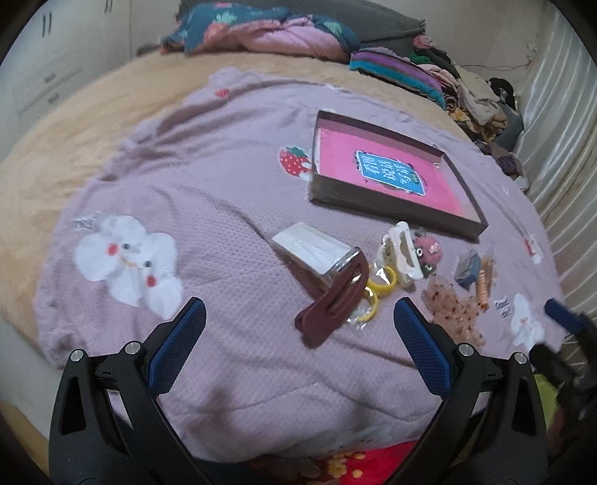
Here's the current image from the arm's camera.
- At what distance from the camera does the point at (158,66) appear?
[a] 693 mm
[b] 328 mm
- a
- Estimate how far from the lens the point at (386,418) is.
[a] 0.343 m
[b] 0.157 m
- b
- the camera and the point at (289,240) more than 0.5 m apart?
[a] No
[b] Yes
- a
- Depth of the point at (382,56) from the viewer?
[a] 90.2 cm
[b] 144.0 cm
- a
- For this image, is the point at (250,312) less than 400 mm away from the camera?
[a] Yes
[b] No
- a
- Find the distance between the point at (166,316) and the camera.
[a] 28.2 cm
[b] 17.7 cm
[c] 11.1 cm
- b
